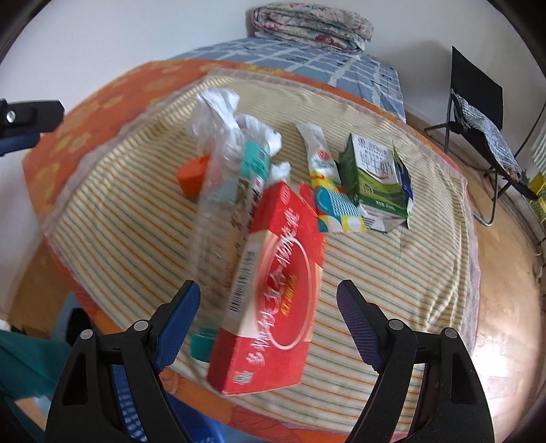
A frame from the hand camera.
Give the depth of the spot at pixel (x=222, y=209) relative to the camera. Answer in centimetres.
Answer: 14.4 centimetres
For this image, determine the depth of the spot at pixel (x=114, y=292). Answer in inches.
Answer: 6.1 inches
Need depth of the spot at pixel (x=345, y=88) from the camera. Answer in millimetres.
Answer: 499 millimetres
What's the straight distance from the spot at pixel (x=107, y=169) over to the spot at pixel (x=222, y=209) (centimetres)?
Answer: 20.3 centimetres
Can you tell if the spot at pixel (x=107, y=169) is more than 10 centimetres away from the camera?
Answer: yep
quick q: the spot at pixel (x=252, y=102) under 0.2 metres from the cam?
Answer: nope
